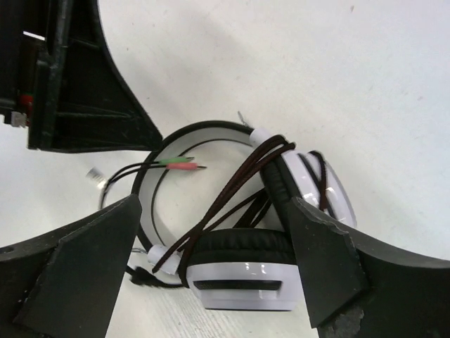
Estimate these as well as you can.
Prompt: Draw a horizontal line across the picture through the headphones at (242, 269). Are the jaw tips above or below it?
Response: Above

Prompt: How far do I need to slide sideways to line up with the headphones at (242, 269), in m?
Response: Right 0.018 m

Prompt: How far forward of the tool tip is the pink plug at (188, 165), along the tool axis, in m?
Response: Around 0.116 m

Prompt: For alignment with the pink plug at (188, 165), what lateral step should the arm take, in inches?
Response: Left 1.4 in

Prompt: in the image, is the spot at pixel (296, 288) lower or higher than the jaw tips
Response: Lower

